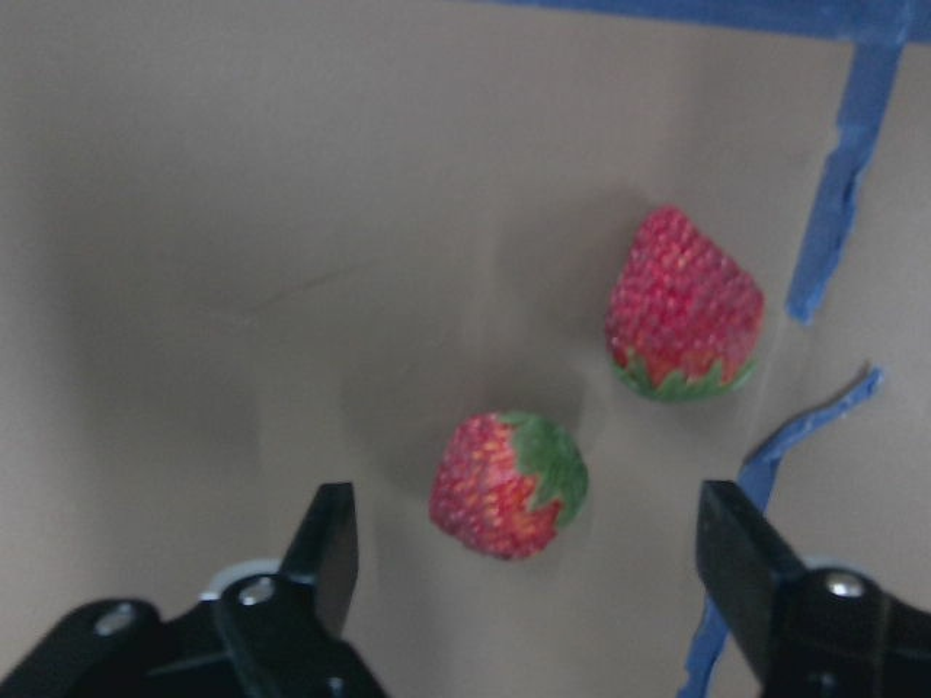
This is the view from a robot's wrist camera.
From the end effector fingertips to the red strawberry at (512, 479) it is 2.4 centimeters.
